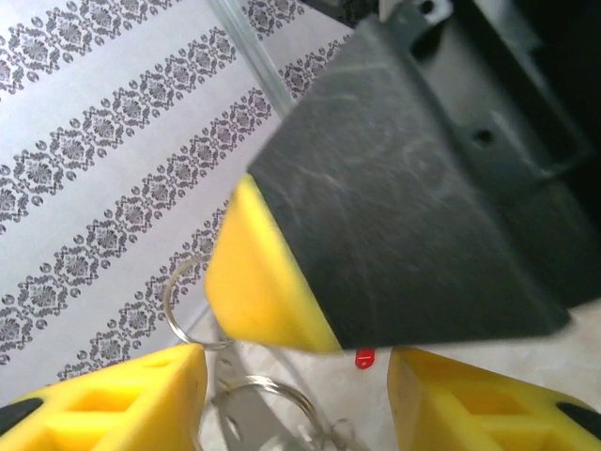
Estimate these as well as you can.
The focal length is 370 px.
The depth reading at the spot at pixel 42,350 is 0.532 m.
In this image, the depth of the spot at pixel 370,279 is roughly 0.057 m.
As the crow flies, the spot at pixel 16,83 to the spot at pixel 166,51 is 0.246 m.
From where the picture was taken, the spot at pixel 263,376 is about 0.465 m away.
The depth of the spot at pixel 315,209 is 0.060 m.
